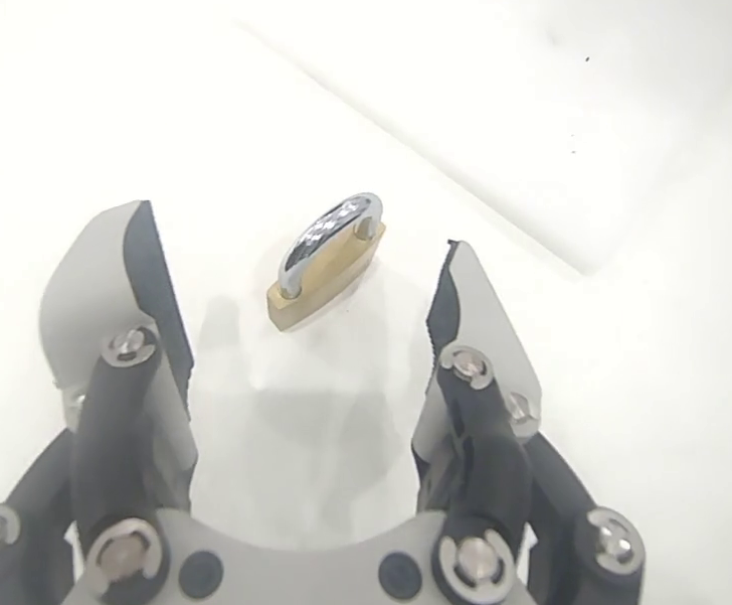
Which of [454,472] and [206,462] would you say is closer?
[454,472]

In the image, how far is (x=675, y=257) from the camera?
0.674 ft

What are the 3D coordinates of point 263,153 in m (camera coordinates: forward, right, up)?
(0.193, -0.042, 0.062)

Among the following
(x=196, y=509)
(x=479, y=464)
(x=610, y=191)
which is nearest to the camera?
(x=479, y=464)

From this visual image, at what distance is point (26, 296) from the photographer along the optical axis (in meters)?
0.166

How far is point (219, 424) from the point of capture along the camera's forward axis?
0.542 ft

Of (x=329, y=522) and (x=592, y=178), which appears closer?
(x=329, y=522)

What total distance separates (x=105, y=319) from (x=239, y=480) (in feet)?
0.311

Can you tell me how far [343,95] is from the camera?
20.5cm

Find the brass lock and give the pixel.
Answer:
[326,273]

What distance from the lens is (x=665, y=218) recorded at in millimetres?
210

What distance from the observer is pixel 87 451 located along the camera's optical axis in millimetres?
72

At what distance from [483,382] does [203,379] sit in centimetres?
11.0

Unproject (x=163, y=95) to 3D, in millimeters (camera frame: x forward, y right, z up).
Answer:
(195, -89, 91)

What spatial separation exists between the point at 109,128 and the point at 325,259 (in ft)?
0.407

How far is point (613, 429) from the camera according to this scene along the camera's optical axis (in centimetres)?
18.3

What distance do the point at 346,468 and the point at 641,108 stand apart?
8.05 inches

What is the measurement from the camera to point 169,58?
0.657 ft
